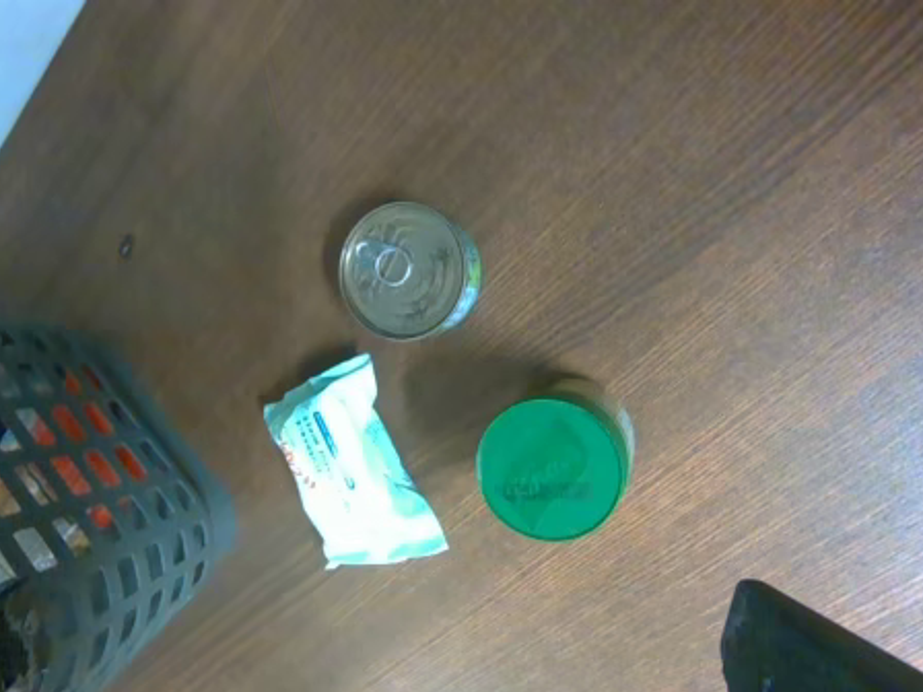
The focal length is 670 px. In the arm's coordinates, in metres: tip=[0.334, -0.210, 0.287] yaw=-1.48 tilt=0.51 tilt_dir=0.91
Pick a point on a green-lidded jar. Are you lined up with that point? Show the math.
Green-lidded jar: pixel (557, 441)
Where the gripper would land: (577, 407)
Gap right in the image ≈ -0.009 m
Gap up in the image ≈ -0.016 m
Image right, in the arm's axes = (cos(yaw), sin(yaw)) = (cos(-1.48), sin(-1.48)) = (0.091, -0.996)
Image up, in the arm's axes = (-sin(yaw), cos(yaw)) = (0.996, 0.091)
Move = gap right × image right + gap up × image up = -0.009 × (0.091, -0.996) + (-0.016) × (0.996, 0.091) = (-0.017, 0.008) m
Target = tip + move = (0.334, -0.210) + (-0.017, 0.008) = (0.317, -0.202) m
Distance to move = √((-0.017)² + 0.008²) = 0.019 m
Lined up (within 0.02 m)? 0.019 < 0.02, so yes
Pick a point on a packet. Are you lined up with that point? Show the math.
Packet: pixel (365, 505)
Where the gripper would land: (577, 407)
Gap right in the image ≈ -0.122 m
Gap up in the image ≈ -0.070 m
Image right, in the arm's axes = (cos(yaw), sin(yaw)) = (cos(-1.48), sin(-1.48)) = (0.091, -0.996)
Image up, in the arm's axes = (-sin(yaw), cos(yaw)) = (0.996, 0.091)
Move = gap right × image right + gap up × image up = -0.122 × (0.091, -0.996) + (-0.070) × (0.996, 0.091) = (-0.081, 0.115) m
Target = tip + move = (0.334, -0.210) + (-0.081, 0.115) = (0.253, -0.095) m
Distance to move = √((-0.081)² + 0.115²) = 0.141 m
Lined up (within 0.02 m)? 0.141 ≥ 0.02, so no
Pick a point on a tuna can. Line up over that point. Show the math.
Tuna can: pixel (411, 264)
Where the gripper would land: (577, 407)
Gap right in the image ≈ -0.096 m
Gap up in the image ≈ 0.066 m
Image right, in the arm's axes = (cos(yaw), sin(yaw)) = (cos(-1.48), sin(-1.48)) = (0.091, -0.996)
Image up, in the arm's axes = (-sin(yaw), cos(yaw)) = (0.996, 0.091)
Move = gap right × image right + gap up × image up = -0.096 × (0.091, -0.996) + 0.066 × (0.996, 0.091) = (0.057, 0.102) m
Target = tip + move = (0.334, -0.210) + (0.057, 0.102) = (0.391, -0.108) m
Distance to move = √(0.057² + 0.102²) = 0.117 m
Already lined up (within 0.02 m)? 0.117 ≥ 0.02, so no
